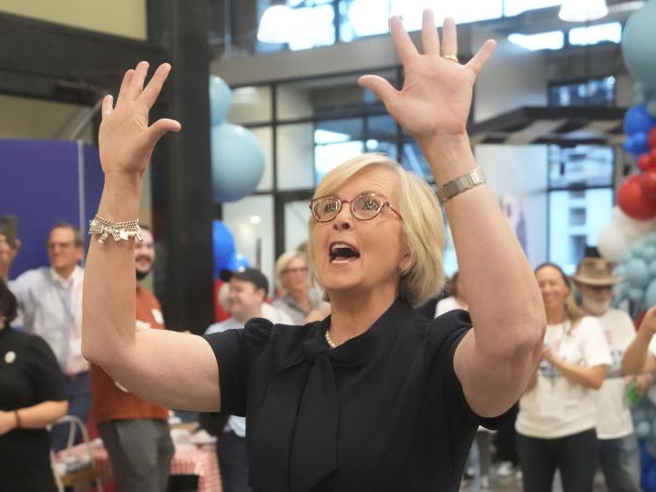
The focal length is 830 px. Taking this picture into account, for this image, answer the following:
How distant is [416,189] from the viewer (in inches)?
52.6

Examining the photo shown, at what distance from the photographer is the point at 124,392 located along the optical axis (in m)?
3.60

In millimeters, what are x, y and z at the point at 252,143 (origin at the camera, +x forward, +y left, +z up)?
(6366, 577, 788)

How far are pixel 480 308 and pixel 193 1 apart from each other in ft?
16.5

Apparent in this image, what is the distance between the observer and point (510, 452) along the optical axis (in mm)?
6077

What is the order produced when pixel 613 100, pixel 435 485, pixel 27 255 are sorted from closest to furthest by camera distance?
1. pixel 435 485
2. pixel 27 255
3. pixel 613 100

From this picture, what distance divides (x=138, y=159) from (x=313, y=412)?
1.53ft

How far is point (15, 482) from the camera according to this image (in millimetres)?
3179

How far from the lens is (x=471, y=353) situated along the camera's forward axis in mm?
1116

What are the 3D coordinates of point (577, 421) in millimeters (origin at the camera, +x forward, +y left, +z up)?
(3584, -1092, -769)

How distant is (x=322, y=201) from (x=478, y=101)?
9.24 meters

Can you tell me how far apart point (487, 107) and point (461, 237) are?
968cm

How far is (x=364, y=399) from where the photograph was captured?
1.25 meters

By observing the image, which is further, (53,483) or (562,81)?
(562,81)

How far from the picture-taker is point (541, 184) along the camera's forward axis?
11.4 m

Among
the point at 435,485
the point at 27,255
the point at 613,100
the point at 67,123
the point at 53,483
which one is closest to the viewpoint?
the point at 435,485

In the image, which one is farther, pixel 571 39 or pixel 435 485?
pixel 571 39

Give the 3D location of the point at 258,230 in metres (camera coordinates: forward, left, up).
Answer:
(12.34, 1.04, 0.22)

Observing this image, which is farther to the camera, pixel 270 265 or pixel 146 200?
pixel 270 265

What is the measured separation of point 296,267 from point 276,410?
10.5 ft

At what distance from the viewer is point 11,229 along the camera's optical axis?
4.40 m

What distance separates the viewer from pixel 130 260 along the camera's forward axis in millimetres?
1288

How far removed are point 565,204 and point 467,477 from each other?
6.40 m
